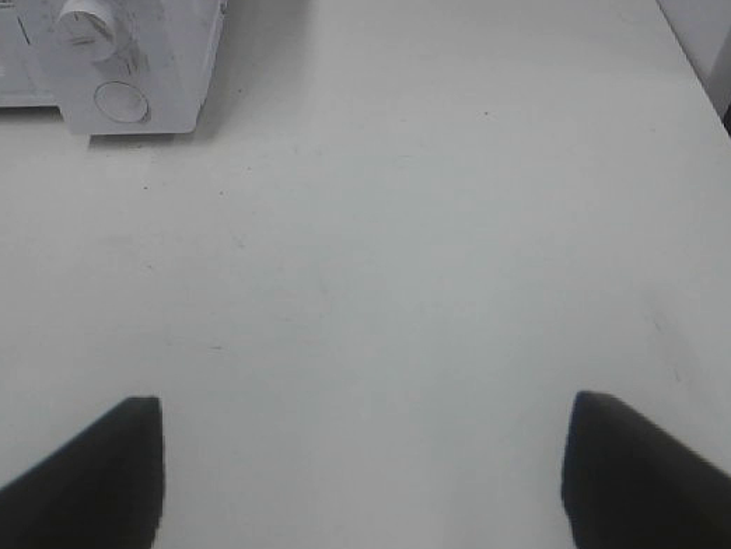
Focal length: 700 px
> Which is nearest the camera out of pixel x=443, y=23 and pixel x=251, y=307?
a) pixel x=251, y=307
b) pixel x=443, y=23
a) pixel x=251, y=307
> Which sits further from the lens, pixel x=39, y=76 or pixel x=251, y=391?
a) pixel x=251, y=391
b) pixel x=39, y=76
b) pixel x=39, y=76
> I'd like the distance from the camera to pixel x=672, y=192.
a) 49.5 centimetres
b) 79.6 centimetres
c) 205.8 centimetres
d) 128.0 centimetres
a) 49.5 centimetres
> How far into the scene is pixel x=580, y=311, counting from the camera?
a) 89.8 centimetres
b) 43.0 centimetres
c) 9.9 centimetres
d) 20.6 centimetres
b) 43.0 centimetres
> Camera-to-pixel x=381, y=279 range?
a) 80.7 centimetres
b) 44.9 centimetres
b) 44.9 centimetres
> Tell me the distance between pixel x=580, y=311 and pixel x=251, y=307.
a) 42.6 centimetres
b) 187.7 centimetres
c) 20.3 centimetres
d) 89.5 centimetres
c) 20.3 centimetres
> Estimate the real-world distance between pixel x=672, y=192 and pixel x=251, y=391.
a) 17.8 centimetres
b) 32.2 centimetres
b) 32.2 centimetres
